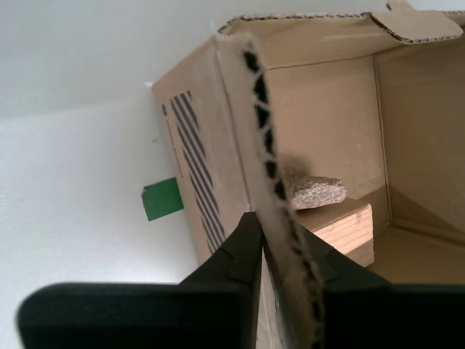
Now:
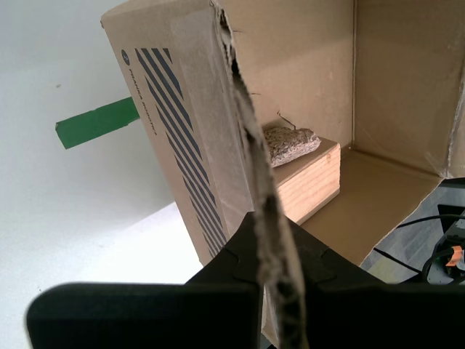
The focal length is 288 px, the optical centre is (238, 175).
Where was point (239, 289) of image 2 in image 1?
on the gripper
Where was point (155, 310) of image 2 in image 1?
on the gripper
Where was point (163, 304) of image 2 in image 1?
on the gripper
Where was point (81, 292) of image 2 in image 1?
on the gripper
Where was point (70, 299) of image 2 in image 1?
on the gripper
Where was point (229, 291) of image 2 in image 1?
on the gripper
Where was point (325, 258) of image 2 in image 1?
on the gripper
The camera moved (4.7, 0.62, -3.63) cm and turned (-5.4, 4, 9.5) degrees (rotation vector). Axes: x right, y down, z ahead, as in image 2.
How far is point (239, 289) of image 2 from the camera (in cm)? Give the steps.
In image 1: it moves with the camera, so can't triangulate
Estimated depth ≈ 3.4 cm
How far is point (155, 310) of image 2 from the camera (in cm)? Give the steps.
In image 1: it moves with the camera, so can't triangulate
Estimated depth ≈ 3.5 cm
